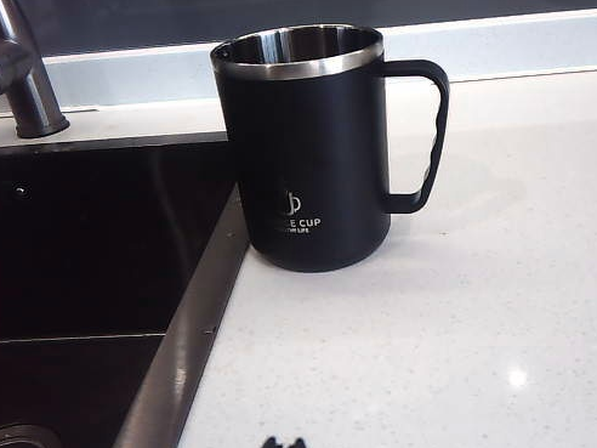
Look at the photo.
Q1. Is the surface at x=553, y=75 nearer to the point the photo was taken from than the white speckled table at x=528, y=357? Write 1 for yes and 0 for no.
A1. 0

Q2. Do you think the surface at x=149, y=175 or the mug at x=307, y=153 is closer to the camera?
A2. mug at x=307, y=153

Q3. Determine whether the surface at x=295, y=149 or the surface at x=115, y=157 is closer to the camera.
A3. surface at x=295, y=149

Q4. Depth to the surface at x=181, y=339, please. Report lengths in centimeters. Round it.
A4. 26

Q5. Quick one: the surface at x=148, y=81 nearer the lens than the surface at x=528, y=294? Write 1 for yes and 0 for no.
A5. 0

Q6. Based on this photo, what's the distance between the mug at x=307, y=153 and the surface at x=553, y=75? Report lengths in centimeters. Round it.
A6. 41

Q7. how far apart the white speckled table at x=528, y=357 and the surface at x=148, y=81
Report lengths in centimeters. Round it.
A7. 50

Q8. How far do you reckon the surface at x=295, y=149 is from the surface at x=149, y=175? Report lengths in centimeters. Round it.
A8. 26

